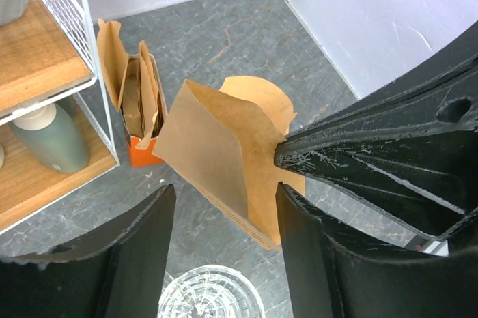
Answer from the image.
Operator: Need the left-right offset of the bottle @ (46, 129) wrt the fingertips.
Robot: About 215 millimeters left.
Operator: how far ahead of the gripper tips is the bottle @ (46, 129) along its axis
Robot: I'd say 166 millimeters.
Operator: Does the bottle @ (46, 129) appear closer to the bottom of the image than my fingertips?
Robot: No.
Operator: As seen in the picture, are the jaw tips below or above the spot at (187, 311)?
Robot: In the picture, the jaw tips are above the spot at (187, 311).
